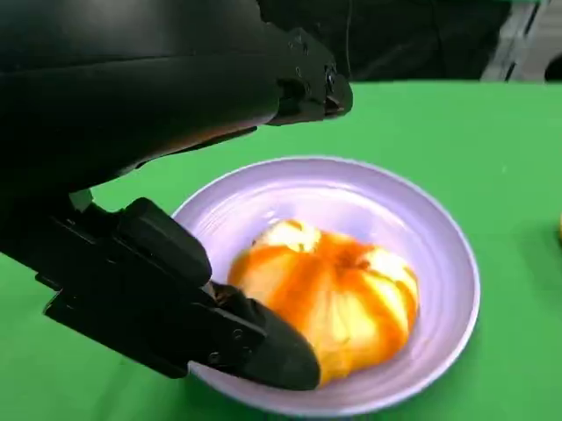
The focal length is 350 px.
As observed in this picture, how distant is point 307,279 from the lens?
0.171 m

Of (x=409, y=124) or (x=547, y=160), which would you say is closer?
(x=547, y=160)

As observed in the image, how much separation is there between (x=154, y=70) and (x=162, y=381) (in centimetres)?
17.1

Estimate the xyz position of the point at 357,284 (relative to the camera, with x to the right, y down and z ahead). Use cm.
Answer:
(3.6, 3.6, 17.1)

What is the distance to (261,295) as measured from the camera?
17.0 centimetres

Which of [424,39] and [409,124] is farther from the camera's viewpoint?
[424,39]

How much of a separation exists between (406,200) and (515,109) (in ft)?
0.877

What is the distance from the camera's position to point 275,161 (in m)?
0.284

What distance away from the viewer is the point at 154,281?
0.315ft

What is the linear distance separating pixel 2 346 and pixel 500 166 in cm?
40.4

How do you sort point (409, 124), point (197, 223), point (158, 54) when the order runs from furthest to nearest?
point (409, 124)
point (197, 223)
point (158, 54)

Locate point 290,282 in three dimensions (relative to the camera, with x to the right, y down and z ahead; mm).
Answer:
(2, 35, 171)

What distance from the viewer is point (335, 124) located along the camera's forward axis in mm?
396

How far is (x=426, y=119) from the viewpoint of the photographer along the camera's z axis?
0.396 m

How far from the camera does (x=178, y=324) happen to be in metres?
0.103

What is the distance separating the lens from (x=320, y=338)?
6.15 inches

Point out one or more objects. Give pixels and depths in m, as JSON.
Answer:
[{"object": "plate", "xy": [439, 236], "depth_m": 0.229}, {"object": "bread", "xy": [330, 294], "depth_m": 0.166}]

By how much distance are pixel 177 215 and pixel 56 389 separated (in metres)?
0.119
